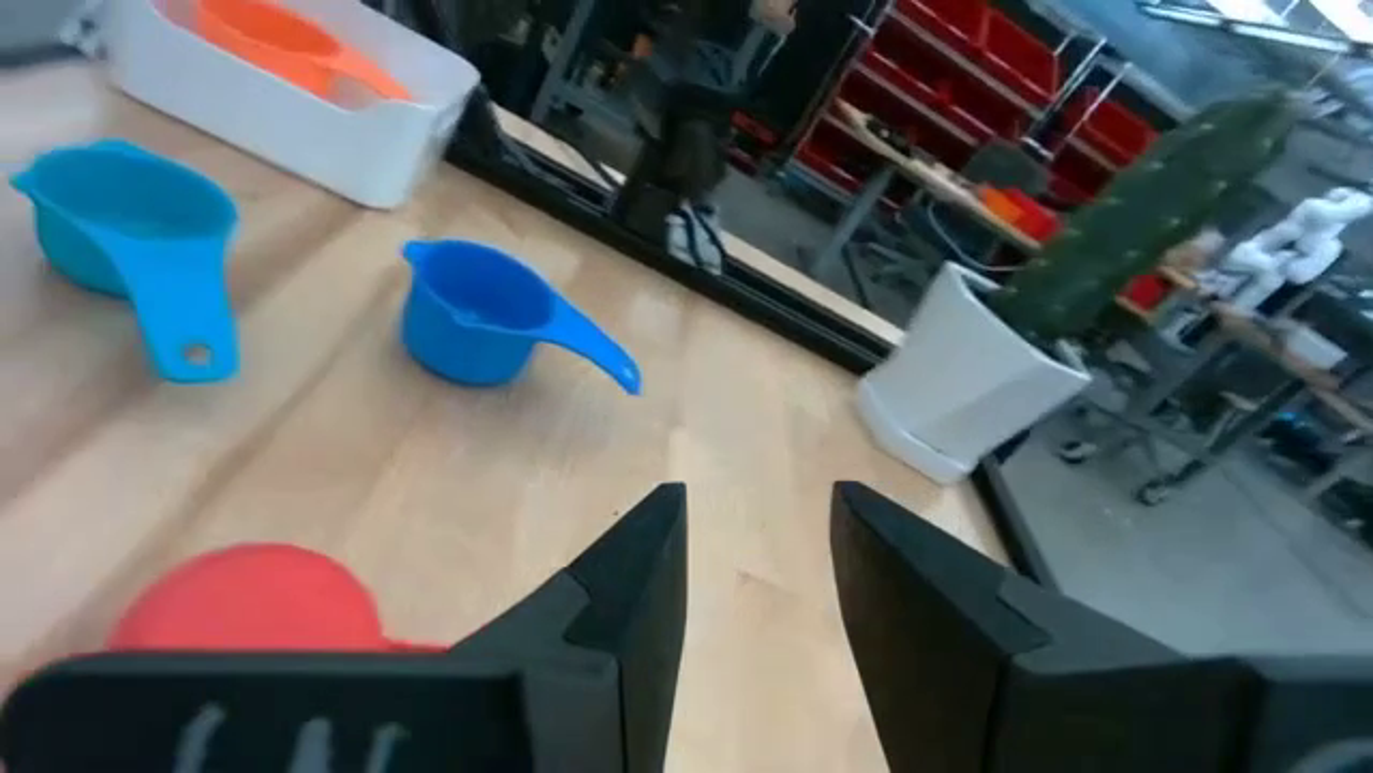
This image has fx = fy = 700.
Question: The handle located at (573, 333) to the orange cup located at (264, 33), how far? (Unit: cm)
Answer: 30.9

